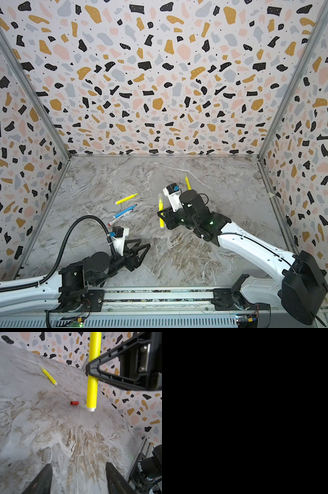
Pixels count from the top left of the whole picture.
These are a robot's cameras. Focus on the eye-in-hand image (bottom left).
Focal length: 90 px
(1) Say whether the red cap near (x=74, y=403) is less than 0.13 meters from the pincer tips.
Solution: Nope
